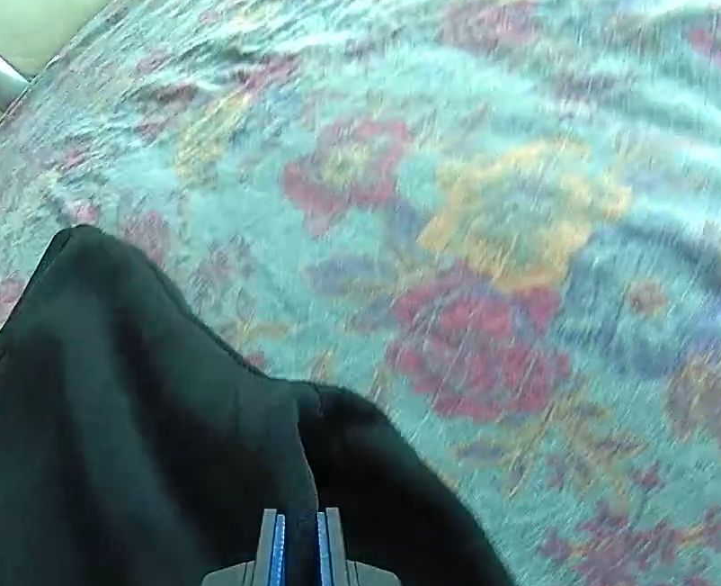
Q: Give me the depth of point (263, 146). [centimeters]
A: 36.7 centimeters.
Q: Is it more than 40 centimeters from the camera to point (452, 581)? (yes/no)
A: No.
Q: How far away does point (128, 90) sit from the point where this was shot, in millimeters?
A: 592 millimeters.
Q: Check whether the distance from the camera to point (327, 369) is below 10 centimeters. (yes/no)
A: No.
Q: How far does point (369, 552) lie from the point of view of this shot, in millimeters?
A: 162 millimeters.
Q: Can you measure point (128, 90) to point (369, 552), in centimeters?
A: 60.8 centimeters.
